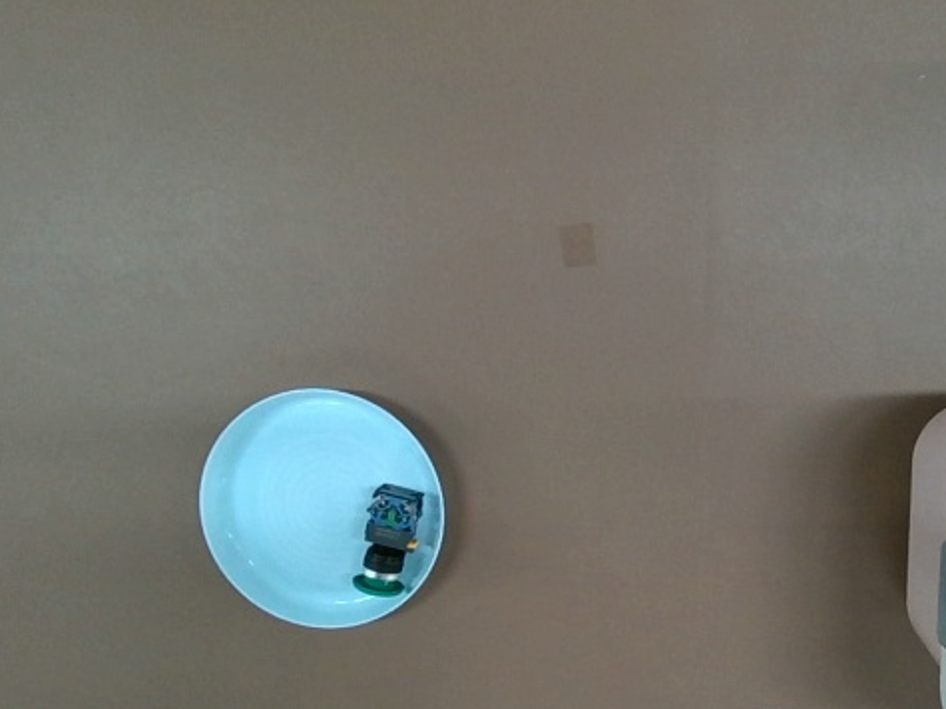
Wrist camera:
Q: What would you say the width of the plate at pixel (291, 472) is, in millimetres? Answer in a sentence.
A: The plate at pixel (291, 472) has a width of 182 millimetres.
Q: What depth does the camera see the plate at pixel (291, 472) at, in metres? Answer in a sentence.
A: From the lens, the plate at pixel (291, 472) is about 0.583 metres away.
